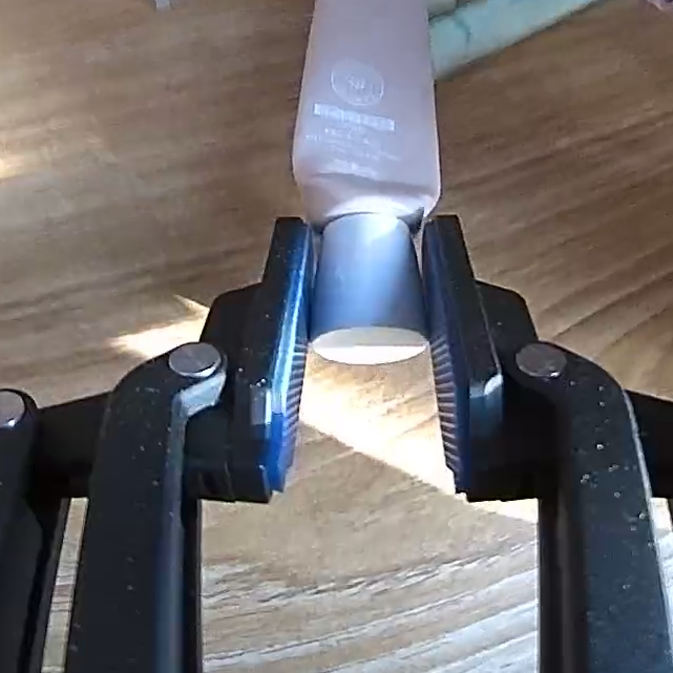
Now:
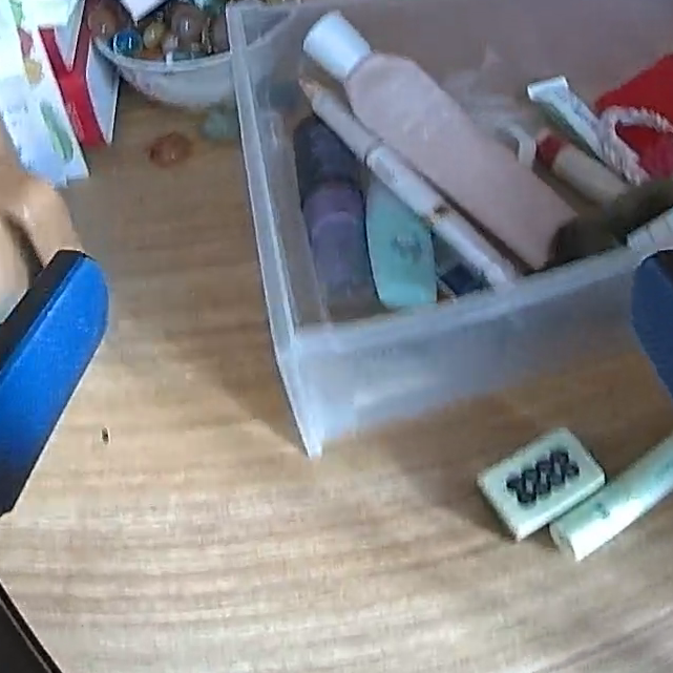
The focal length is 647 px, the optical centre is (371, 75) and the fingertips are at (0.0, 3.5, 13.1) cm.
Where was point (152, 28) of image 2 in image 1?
out of view
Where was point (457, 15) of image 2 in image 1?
out of view
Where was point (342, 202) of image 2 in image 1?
out of view
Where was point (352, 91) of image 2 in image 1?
out of view
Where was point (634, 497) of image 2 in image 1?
[498, 20]
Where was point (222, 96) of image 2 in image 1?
out of view
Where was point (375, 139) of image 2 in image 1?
out of view
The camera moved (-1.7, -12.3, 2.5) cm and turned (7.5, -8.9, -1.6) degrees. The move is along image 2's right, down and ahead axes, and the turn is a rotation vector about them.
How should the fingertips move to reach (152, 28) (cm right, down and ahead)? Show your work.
Same point in image 1: out of view, so can't triangulate
Depth by eye: about 28.9 cm
Right of the camera: about -10.2 cm
Down from the camera: about -2.2 cm
From the fingertips = (right, down, depth) - fingertips = (-10.2, -2.2, 28.9) - (0.0, 3.5, 13.1) = (-10.2, -5.7, 15.8) cm
Between the fingers? no
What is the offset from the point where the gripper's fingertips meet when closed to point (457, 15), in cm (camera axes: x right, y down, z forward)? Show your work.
Same point in image 1: out of view, so can't triangulate
Depth by eye: about 29.0 cm
Right of the camera = (x - centre x) * depth / focal length = (457 - 371) * 29.0 / 647 = 3.9 cm
Down from the camera = (y - centre y) * depth / focal length = (15 - 75) * 29.0 / 647 = -2.7 cm
From the fingertips = (right, down, depth) - fingertips = (3.9, -2.7, 29.0) - (0.0, 3.5, 13.1) = (3.9, -6.2, 15.9) cm
Between the fingers? no
